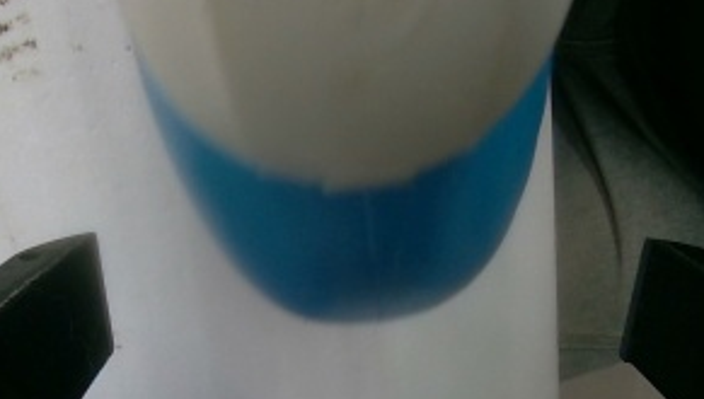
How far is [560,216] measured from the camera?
35.7 cm

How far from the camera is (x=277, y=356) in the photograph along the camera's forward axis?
0.26m

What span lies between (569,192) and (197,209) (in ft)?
0.81

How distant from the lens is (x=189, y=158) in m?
0.23

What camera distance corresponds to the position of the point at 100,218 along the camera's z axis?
0.24 m

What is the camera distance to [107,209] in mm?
243

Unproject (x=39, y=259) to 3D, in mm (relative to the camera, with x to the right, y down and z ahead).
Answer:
(-47, 9, 75)

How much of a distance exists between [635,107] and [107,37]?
30.6cm

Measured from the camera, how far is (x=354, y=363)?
0.26m

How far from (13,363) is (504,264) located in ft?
0.74

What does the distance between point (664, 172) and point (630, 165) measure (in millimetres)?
19

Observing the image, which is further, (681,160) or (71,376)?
(681,160)

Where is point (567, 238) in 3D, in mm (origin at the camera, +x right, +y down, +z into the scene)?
(140, 26, 354)

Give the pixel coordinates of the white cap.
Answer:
(344, 54)

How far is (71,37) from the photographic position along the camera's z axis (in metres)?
0.23

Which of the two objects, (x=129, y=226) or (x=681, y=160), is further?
(x=681, y=160)

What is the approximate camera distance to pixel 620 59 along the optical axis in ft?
1.14
